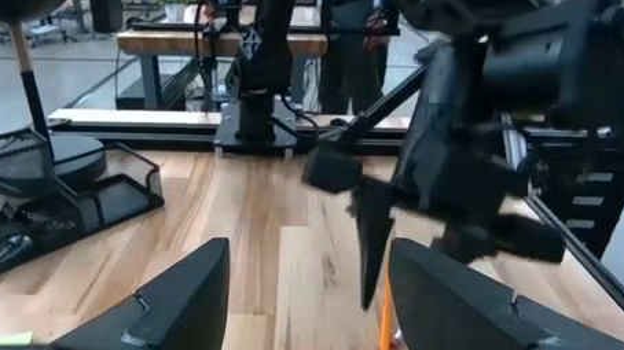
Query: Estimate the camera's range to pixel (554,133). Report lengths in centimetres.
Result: 76.8
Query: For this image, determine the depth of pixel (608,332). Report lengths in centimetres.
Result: 40.0
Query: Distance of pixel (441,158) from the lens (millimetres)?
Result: 296
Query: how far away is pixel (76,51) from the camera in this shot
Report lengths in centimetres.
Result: 485.9
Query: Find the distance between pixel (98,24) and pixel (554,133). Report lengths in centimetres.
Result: 565.7
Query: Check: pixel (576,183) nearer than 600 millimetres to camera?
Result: No.
